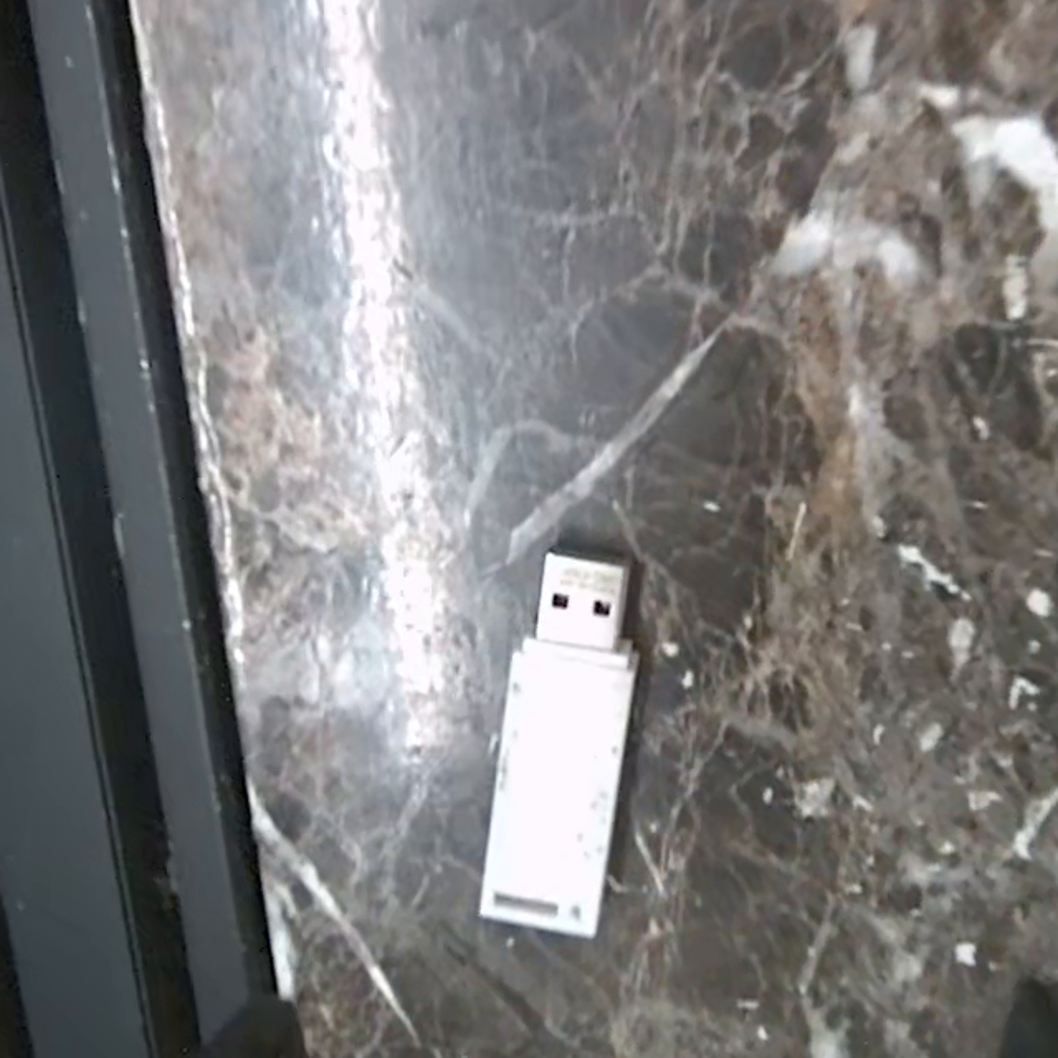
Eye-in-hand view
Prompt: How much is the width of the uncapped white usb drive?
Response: 1.8 centimetres

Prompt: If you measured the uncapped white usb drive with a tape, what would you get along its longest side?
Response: 5.6 centimetres

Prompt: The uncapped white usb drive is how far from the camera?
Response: 16.0 centimetres

